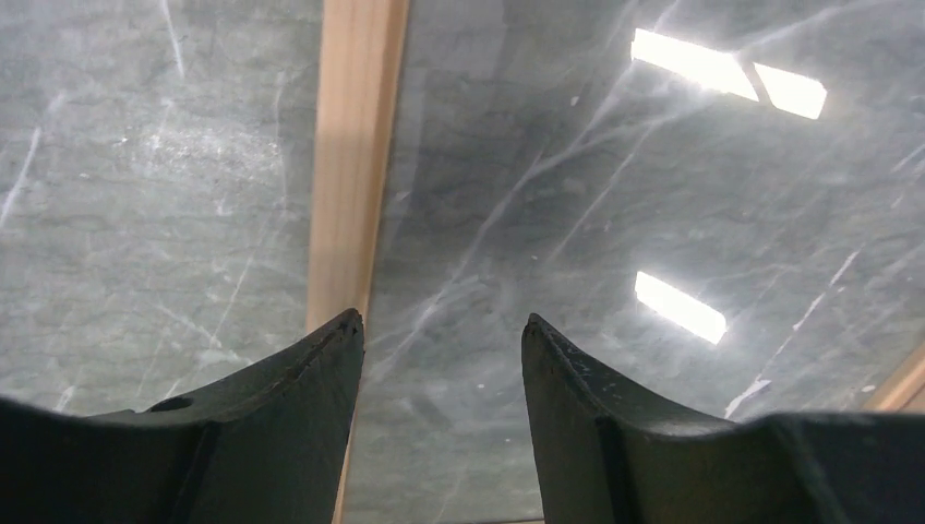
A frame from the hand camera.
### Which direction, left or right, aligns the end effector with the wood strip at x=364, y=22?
left

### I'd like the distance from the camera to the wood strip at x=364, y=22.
125 millimeters

